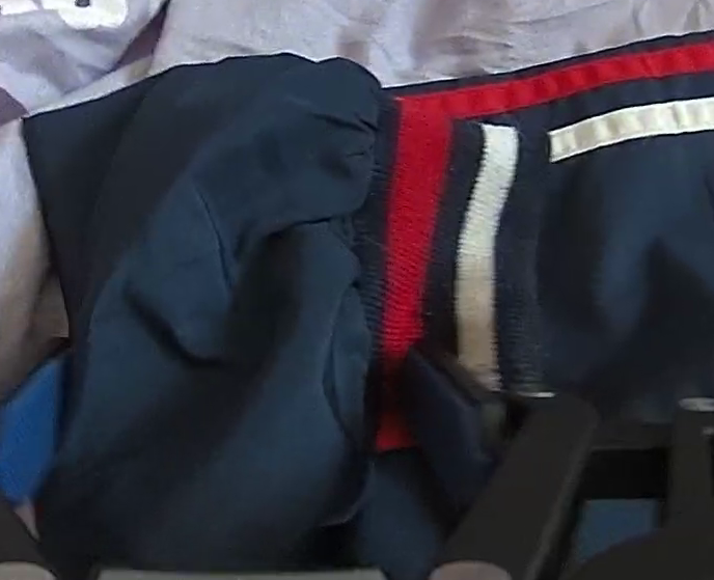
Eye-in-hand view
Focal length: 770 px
Q1. Say whether the surface at [691, 54] is located less than 0.14 metres from the camera that shot this. Answer yes or no.
A1. No.

Q2. Which is further off, the surface at [142, 290] or the surface at [500, 336]?
A2. The surface at [500, 336].

Q3. depth of the surface at [559, 14]
A3. 0.218 metres.

Q4. the depth at the surface at [180, 1]?
A4. 0.211 metres.

Q5. How far is the surface at [595, 85] from me, looking through this camera?
A5. 0.202 metres.

